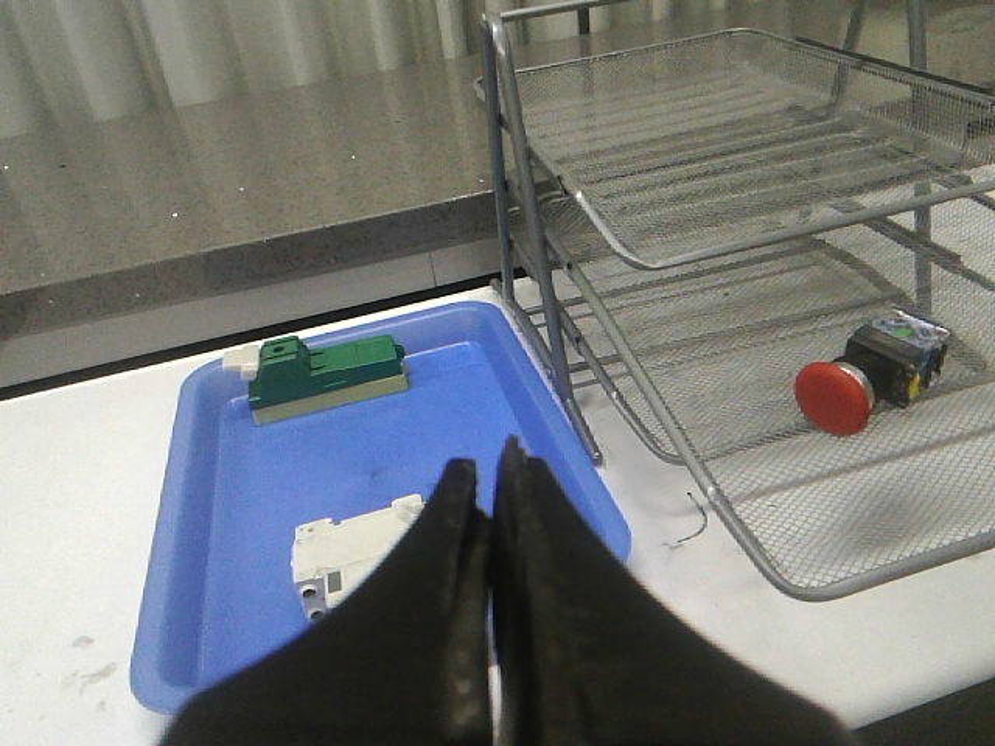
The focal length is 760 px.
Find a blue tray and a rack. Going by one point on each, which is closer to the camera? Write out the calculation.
Blue tray: at (243, 481), depth ~ 52.7 cm
Rack: at (723, 198), depth ~ 45.7 cm
Comparison: 45.7 < 52.7
Answer: rack
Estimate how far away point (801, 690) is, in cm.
35.2
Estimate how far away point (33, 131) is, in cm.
114.6
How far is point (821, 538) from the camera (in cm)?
42.3
